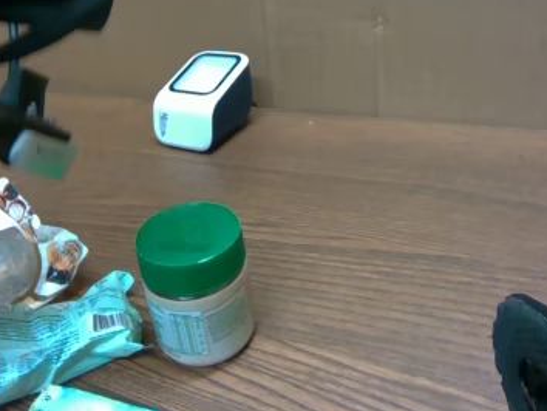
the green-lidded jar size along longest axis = 10 centimeters.
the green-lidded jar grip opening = 6 centimeters.
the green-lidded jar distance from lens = 30 centimeters.
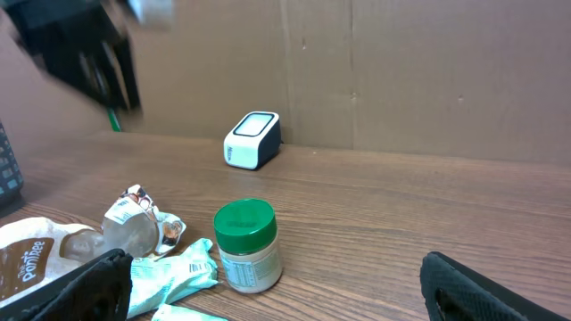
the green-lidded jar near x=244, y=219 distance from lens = 30 centimeters.
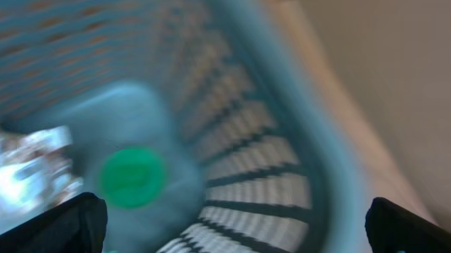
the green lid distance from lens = 37 centimeters.
